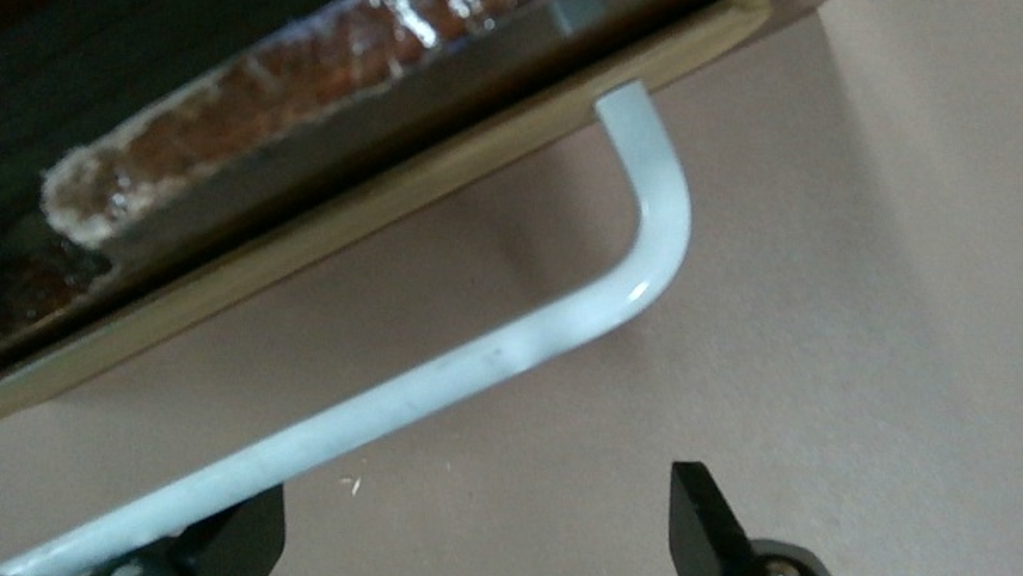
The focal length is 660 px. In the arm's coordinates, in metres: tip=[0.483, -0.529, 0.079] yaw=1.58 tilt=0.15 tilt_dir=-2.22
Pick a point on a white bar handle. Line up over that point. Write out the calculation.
White bar handle: pixel (582, 316)
Going straight down, the gripper lands at: (518, 409)
Error right in the picture ≈ 0.029 m
Error up in the picture ≈ 0.053 m
Picture right, in the arm's axes = (cos(yaw), sin(yaw)) = (cos(1.58), sin(1.58)) = (-0.009, 1.000)
Picture up, in the arm's axes = (-sin(yaw), cos(yaw)) = (-1.000, -0.009)
Move = error right * picture right + error up * picture up = 0.029 * (-0.009, 1.000) + 0.053 * (-1.000, -0.009) = (-0.053, 0.029) m
Target = tip + move = (0.483, -0.529) + (-0.053, 0.029) = (0.430, -0.500) m
Distance to move = sqrt((-0.053)^2 + 0.029^2) = 0.060 m
Lined up before moving (within 0.02 m)? 0.060 >= 0.02, so no
